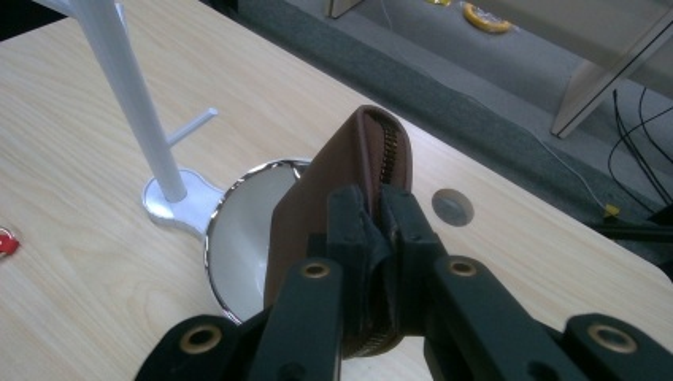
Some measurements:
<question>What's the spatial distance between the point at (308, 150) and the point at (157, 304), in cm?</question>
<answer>~20.9 cm</answer>
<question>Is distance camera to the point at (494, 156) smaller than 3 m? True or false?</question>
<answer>true</answer>
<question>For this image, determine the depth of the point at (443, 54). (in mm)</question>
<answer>1747 mm.</answer>
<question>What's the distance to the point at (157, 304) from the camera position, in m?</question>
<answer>Depth: 0.279 m.</answer>
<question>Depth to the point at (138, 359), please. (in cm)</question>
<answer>I'd estimate 25.7 cm.</answer>
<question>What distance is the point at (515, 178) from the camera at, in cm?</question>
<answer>It's about 137.2 cm away.</answer>
